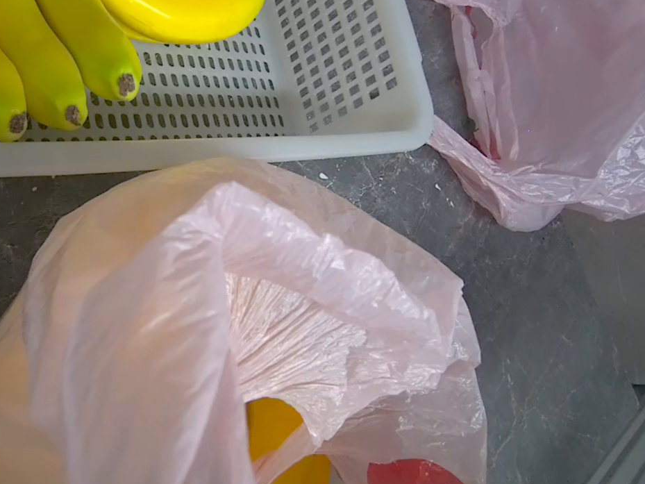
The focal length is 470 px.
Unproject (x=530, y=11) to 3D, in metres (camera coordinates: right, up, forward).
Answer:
(0.228, 0.251, 0.626)

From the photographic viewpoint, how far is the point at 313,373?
185 mm

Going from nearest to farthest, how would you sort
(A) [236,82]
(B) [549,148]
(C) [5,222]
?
(C) [5,222], (A) [236,82], (B) [549,148]

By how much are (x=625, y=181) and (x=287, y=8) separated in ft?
1.212

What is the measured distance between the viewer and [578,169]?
1.751ft

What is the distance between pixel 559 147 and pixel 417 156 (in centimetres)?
13.7

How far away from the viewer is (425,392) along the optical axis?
20.7cm

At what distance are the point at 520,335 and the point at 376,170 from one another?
238 mm

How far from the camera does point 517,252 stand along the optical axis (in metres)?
0.613

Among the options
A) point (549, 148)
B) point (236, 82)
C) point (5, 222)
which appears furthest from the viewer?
point (549, 148)

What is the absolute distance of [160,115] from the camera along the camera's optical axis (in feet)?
1.081

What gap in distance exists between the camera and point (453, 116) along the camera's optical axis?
59.7 cm

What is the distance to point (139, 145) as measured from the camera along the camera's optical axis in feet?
0.668

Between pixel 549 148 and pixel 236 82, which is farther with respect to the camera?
pixel 549 148

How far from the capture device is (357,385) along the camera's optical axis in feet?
0.643

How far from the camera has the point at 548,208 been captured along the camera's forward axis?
572 mm

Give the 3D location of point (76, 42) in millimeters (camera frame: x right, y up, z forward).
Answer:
(-113, 87, 195)

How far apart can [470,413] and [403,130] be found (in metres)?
0.189

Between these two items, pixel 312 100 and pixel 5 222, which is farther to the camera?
pixel 312 100

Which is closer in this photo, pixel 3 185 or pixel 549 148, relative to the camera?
pixel 3 185

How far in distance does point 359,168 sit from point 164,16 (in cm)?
23.1

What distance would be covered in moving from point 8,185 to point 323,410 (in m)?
0.218

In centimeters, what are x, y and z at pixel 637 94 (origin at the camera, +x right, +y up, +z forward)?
(28.7, 13.2, 54.1)
